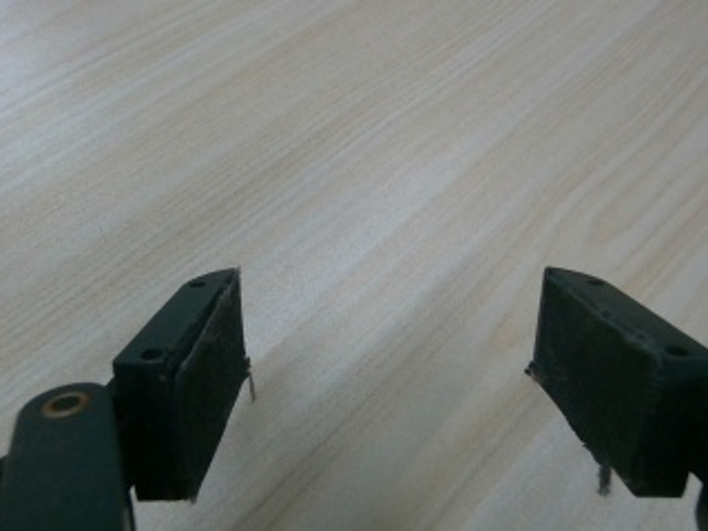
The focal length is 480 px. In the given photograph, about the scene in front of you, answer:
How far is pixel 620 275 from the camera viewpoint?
14.3 cm

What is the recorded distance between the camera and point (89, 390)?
6.6 centimetres

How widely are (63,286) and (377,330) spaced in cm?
8.5

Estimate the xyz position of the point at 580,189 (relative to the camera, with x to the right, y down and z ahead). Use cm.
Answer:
(7.4, -2.5, 15.6)

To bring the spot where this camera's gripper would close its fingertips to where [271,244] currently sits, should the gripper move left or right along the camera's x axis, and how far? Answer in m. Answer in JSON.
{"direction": "left", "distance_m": 0.033}

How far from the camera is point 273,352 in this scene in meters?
0.124

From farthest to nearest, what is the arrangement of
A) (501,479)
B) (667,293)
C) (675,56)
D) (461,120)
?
(675,56) → (461,120) → (667,293) → (501,479)

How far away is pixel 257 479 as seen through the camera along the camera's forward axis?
0.111 m

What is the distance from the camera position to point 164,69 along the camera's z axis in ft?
0.537

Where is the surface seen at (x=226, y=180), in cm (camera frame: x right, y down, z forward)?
(-3.9, -2.6, 14.6)

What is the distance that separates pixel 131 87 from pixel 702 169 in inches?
7.72

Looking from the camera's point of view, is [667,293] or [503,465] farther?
[667,293]

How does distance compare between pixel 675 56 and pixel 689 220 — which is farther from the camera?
pixel 675 56

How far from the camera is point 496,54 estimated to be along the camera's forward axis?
0.594 ft

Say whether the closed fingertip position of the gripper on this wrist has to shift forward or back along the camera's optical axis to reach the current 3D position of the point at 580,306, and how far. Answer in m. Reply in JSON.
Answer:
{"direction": "back", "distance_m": 0.031}

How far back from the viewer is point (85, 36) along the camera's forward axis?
0.167m

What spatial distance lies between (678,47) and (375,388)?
18.6 cm

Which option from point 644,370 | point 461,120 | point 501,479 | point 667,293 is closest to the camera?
point 644,370

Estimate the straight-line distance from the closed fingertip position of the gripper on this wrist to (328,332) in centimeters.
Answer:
2.4

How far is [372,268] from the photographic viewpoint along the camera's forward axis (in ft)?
0.451

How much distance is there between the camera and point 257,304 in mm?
130

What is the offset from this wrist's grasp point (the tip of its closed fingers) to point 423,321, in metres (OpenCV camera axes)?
(0.009, 0.008, 0.018)

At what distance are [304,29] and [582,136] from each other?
0.108 m

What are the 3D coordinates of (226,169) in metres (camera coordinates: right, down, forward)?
(-0.039, -0.030, 0.148)

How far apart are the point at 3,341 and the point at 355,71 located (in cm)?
13.5

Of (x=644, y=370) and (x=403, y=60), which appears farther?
(x=403, y=60)
